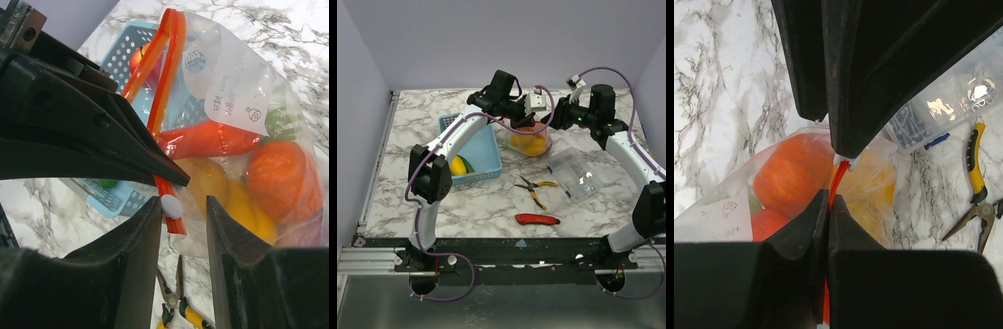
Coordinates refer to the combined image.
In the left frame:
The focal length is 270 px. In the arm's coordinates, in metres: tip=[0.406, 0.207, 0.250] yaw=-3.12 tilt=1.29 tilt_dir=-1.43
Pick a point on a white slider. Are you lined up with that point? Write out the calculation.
White slider: at (170, 205)
Spot straight below the gripper: (259, 244)
Offset right in the image ≈ -0.010 m
Offset up in the image ≈ -0.001 m
Image right, in the arm's axes = (cos(yaw), sin(yaw)) = (cos(-3.12), sin(-3.12)) = (-1.000, -0.022)
Image up, in the arm's axes = (-sin(yaw), cos(yaw)) = (0.022, -1.000)
Move = offset right × image right + offset up × image up = -0.010 × (-1.000, -0.022) + (-0.001) × (0.022, -1.000) = (0.010, 0.001) m
New position = tip + move = (0.406, 0.207) + (0.010, 0.001) = (0.416, 0.208) m
Length of the move = √(0.010² + 0.001²) = 0.010 m
Lined up (within 0.02 m)? 0.010 < 0.02, so yes
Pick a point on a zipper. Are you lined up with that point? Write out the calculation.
Zipper: at (172, 60)
Spot straight below the gripper: (259, 244)
Offset right in the image ≈ -0.009 m
Offset up in the image ≈ 0.102 m
Image right, in the arm's axes = (cos(yaw), sin(yaw)) = (cos(-3.12), sin(-3.12)) = (-1.000, -0.022)
Image up, in the arm's axes = (-sin(yaw), cos(yaw)) = (0.022, -1.000)
Move = offset right × image right + offset up × image up = -0.009 × (-1.000, -0.022) + 0.102 × (0.022, -1.000) = (0.011, -0.102) m
New position = tip + move = (0.406, 0.207) + (0.011, -0.102) = (0.417, 0.105) m
Length of the move = √(0.011² + (-0.102)²) = 0.103 m
Lined up (within 0.02 m)? 0.103 ≥ 0.02, so no
